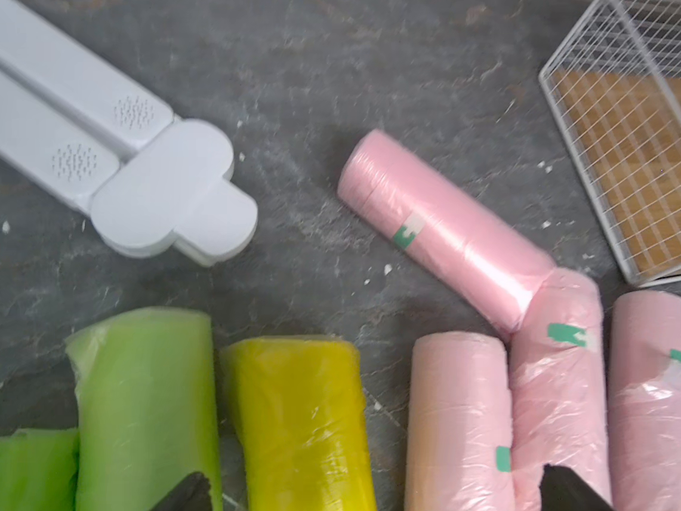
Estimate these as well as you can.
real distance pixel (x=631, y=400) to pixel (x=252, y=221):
233 mm
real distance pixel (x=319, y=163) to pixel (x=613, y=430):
236 mm
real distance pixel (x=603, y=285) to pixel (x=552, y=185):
83 mm
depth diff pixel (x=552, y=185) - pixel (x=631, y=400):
97 mm
